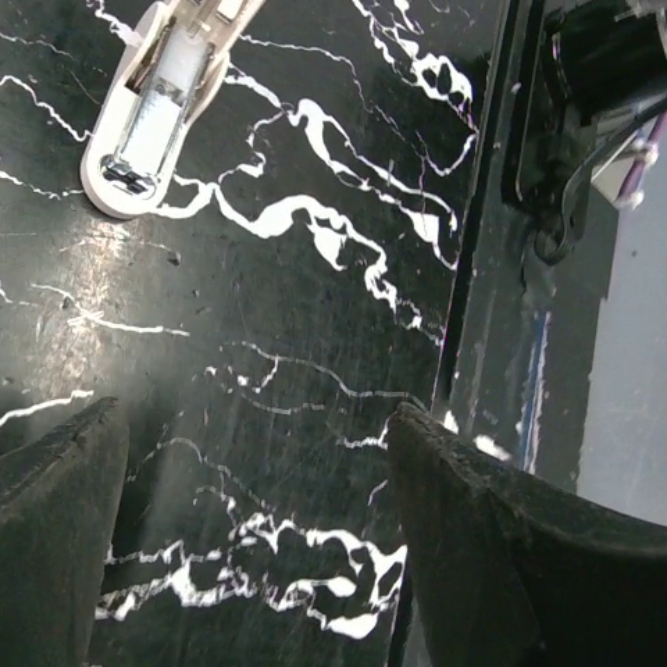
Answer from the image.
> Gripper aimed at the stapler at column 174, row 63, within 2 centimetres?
No
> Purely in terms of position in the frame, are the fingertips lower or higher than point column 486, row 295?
Lower.
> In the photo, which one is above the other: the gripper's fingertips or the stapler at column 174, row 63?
The stapler at column 174, row 63.
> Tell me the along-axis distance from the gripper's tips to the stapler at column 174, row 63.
Approximately 4.1 inches.
